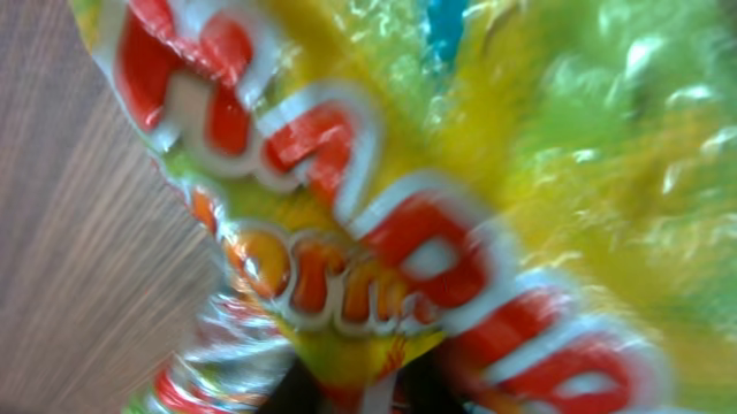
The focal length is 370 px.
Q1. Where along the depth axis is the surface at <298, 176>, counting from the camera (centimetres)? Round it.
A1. It's 7 centimetres away.

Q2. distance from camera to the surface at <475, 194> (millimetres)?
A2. 70 millimetres.

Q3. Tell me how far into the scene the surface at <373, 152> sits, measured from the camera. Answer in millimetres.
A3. Looks like 68 millimetres.

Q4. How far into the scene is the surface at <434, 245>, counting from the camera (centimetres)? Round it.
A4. Around 7 centimetres.

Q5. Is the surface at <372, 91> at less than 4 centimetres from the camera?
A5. no

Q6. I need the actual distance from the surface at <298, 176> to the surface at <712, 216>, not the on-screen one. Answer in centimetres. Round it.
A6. Around 8 centimetres.

